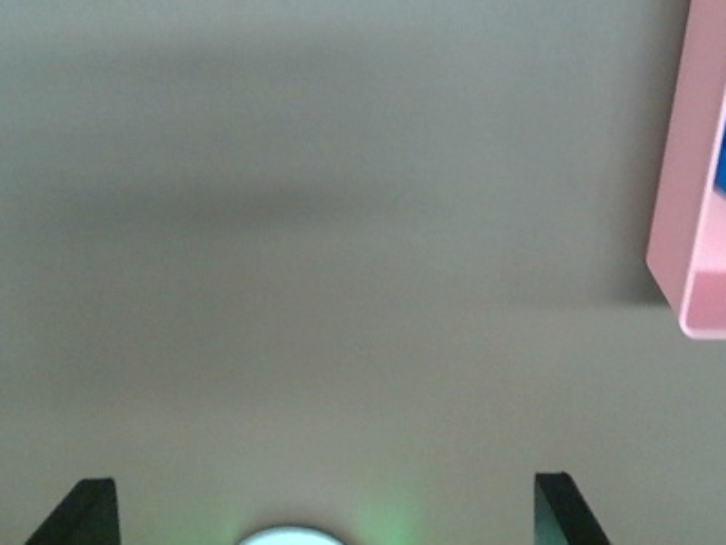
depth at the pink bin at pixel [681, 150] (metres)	0.536
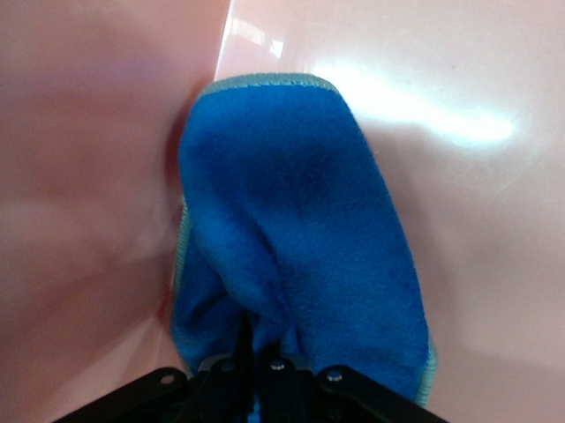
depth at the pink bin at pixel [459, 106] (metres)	0.135
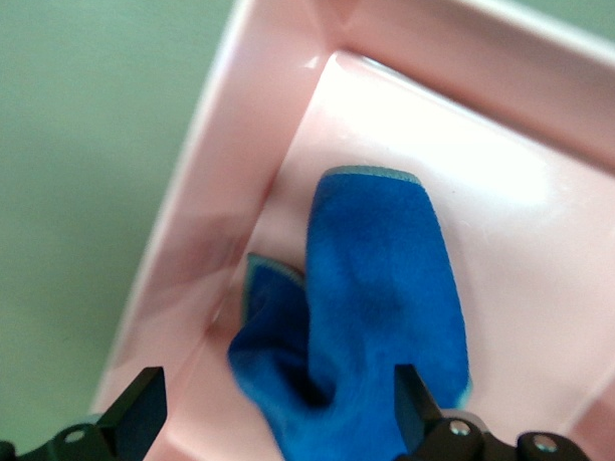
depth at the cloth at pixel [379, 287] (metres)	0.193
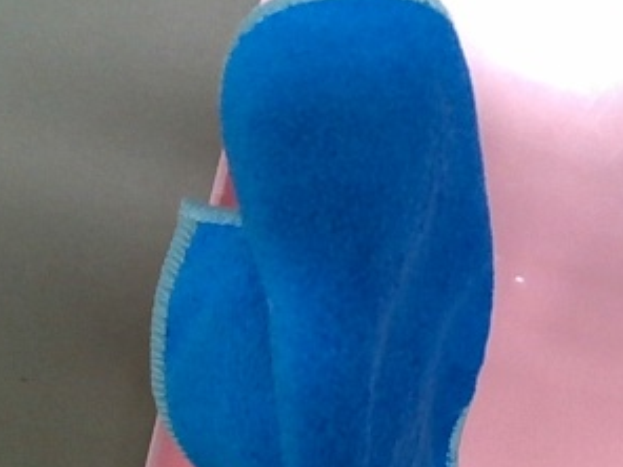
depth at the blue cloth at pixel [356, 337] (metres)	0.163
